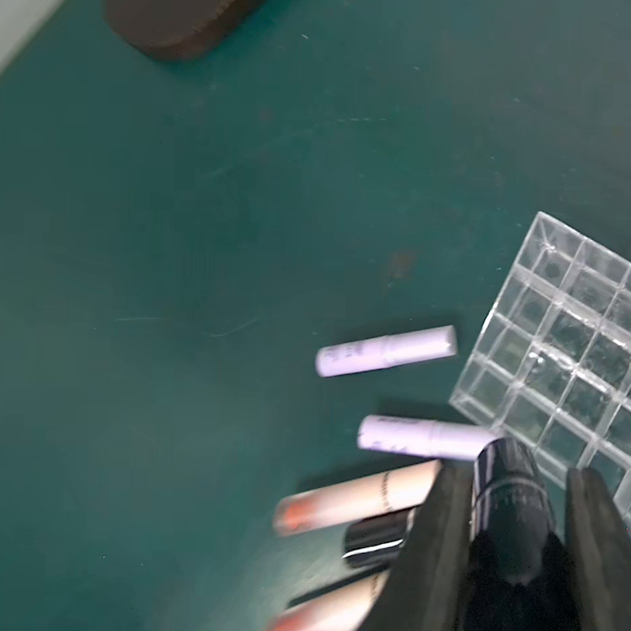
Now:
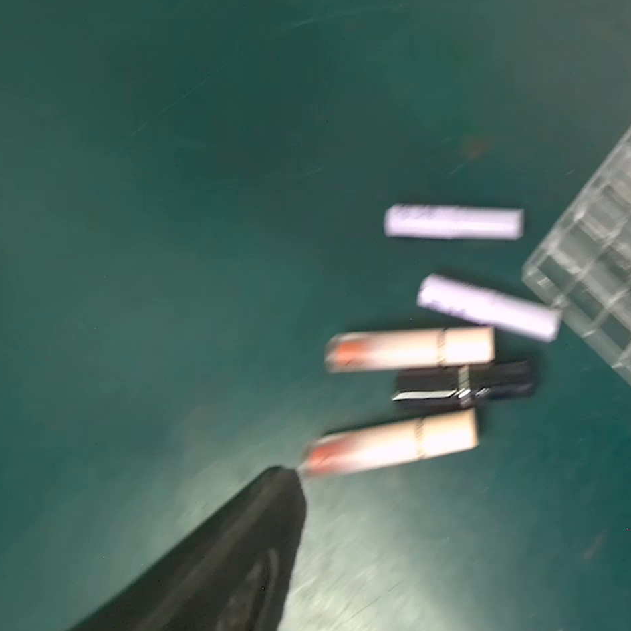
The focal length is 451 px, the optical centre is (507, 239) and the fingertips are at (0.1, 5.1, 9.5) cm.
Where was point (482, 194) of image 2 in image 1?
[416, 311]
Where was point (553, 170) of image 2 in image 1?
[483, 269]
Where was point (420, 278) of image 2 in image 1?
[359, 419]
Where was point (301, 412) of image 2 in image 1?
[265, 579]
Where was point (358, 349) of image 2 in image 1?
[305, 511]
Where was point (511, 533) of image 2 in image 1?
out of view
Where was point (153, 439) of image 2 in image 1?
out of view
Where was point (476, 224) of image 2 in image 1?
[406, 350]
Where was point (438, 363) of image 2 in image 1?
[386, 510]
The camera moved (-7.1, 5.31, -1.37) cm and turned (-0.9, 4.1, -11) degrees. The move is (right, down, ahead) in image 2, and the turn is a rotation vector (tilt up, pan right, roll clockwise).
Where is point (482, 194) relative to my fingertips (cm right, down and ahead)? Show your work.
Same point in image 1: (416, 311)
Lens distortion: small
Corrected for the turn = (416, 311) rotated by (0.9, -4.1, 11) degrees = (371, 283)
Disparity in x = 371 - 482 = -111 px
Pixels from centre = 371 - 507 = -136 px
Depth = (focal length * move right - pixels from centre * move ahead) / disparity = (451 * (-7.1) - (-136) * (-1.37)) / (-111) = (-3202.1 - 186.32) / (-111) = -3388.42 / (-111) = 30.5 cm
Right of the camera ≈ -1.7 cm
Down from the camera ≈ -2.8 cm
From the fingertips = (right, down, depth) - fingertips = (-1.7, -2.8, 30.5) - (0.1, 5.1, 9.5) = (-1.8, -7.9, 21.0) cm
Between the fingers? no
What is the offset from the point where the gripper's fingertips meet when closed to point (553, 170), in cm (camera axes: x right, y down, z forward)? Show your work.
Same point in image 1: (483, 269)
Lens distortion: small
Corrected for the turn = (483, 269) rotated by (0.9, -4.1, 11) degrees = (446, 254)
Disparity in x = 446 - 553 = -107 px
Pixels from centre = 446 - 507 = -61 px
Depth = (focal length * move right - pixels from centre * move ahead) / disparity = (451 * (-7.1) - (-61) * (-1.37)) / (-107) = (-3202.1 - 83.57) / (-107) = -3285.67 / (-107) = 30.7 cm
Right of the camera ≈ 3.1 cm
Down from the camera ≈ -4.4 cm
From the fingertips = (right, down, depth) - fingertips = (3.1, -4.4, 30.7) - (0.1, 5.1, 9.5) = (3.0, -9.5, 21.2) cm
Between the fingers? no
